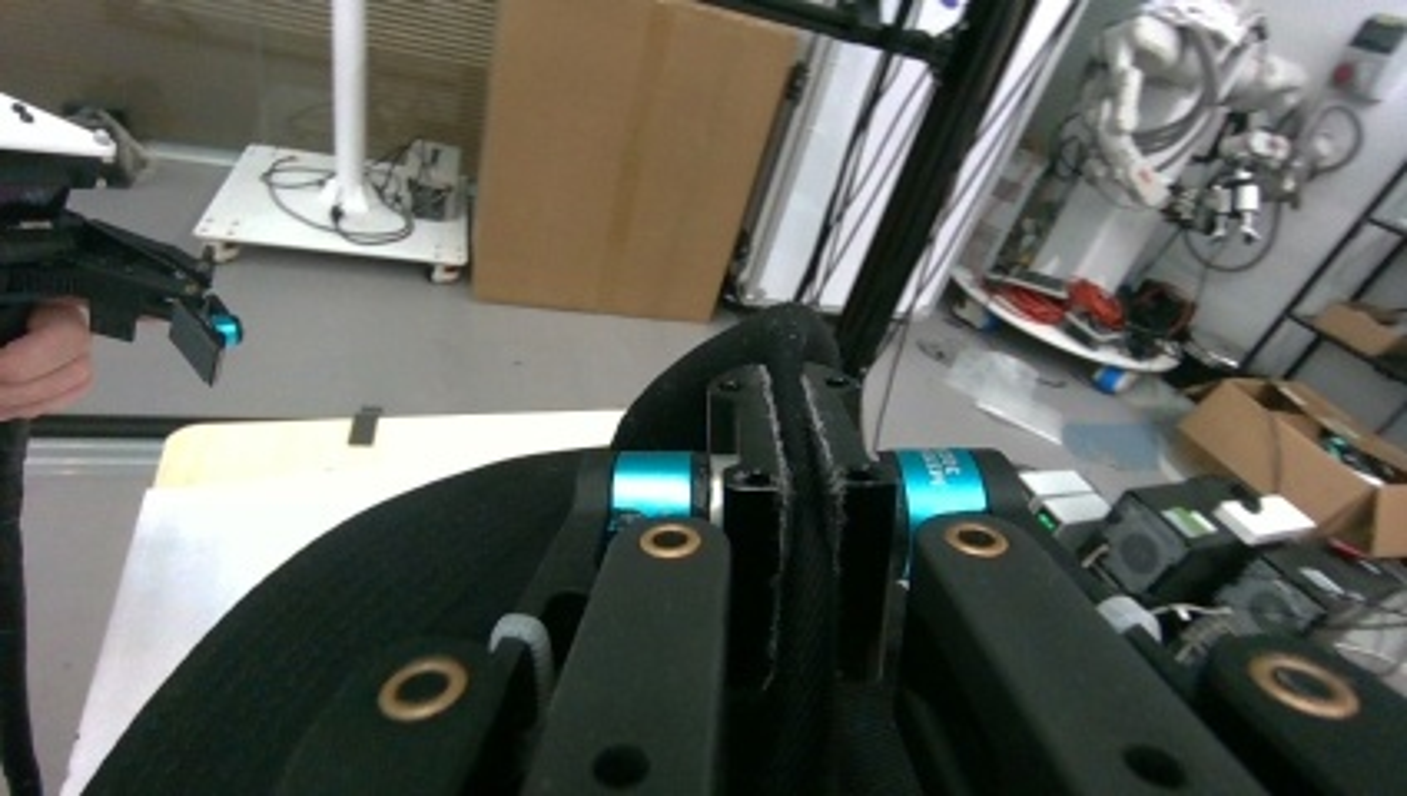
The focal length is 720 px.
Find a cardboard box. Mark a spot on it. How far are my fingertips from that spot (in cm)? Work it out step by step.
Where the fingertips would meet: pixel (760, 439), depth ~ 11.2 cm
Cardboard box: pixel (642, 150), depth ~ 192.7 cm
Ahead = object depth - fingertip depth = 192.7 - 11.2 = 181.5 cm
Right of the fingertips ~ -17.2 cm
Down from the fingertips ~ -66.4 cm
Distance = sqrt(ahead**2 + right**2 + down**2) = sqrt(181.5**2 + (-17.2)**2 + (-66.4)**2) = 194.0 cm
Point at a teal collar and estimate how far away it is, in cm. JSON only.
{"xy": [944, 469], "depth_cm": 8.3}
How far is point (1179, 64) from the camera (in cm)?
248.9
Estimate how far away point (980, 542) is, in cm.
7.0
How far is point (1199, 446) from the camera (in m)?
2.354
